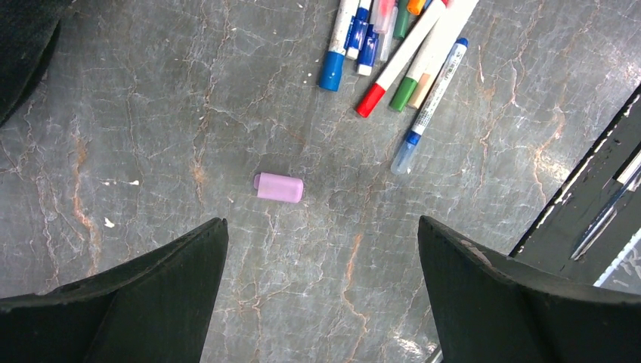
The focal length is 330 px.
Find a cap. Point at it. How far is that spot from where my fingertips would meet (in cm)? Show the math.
Where the fingertips would meet: at (321, 223), depth ≈ 14.9 cm
Cap: at (278, 187), depth ≈ 29.3 cm
Ahead = object depth − fingertip depth = 29.3 − 14.9 = 14.4 cm
Right of the fingertips ≈ -4.0 cm
Down from the fingertips ≈ -1.4 cm
Straight-line distance = √(ahead² + right² + down²) = √(14.4² + (-4.0)² + (-1.4)²) = 15.0 cm
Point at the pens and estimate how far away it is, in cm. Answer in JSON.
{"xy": [401, 54], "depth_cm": 28.9}
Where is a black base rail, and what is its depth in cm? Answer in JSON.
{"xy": [598, 197], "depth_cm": 36.0}
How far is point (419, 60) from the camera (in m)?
0.29
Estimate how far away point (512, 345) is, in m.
0.07
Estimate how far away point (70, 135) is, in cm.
27.6
